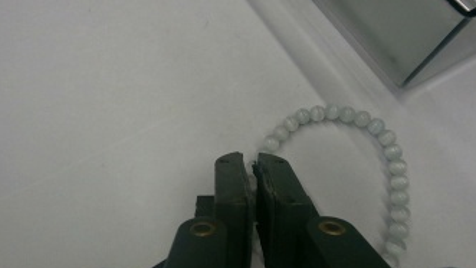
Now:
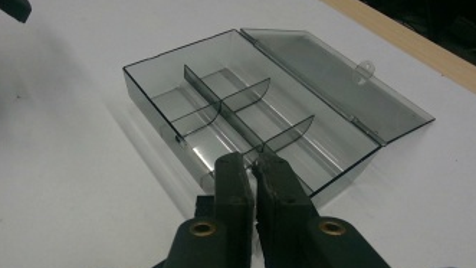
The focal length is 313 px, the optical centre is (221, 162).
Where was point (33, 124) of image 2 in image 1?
out of view
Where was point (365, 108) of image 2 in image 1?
out of view
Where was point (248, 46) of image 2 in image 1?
out of view
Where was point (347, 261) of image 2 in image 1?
on the gripper
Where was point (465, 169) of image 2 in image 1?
out of view
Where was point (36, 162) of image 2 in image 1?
out of view
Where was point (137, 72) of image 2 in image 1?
out of view
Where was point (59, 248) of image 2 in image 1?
[72, 67]
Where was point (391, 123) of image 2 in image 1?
out of view
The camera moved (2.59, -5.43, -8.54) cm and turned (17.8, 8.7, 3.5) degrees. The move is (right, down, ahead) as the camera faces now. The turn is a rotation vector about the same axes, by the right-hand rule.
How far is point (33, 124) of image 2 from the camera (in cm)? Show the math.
Same point in image 1: out of view, so can't triangulate
Depth by eye ≈ 27.8 cm
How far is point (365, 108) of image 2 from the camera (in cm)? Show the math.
Same point in image 1: out of view, so can't triangulate
Depth by eye ≈ 32.3 cm
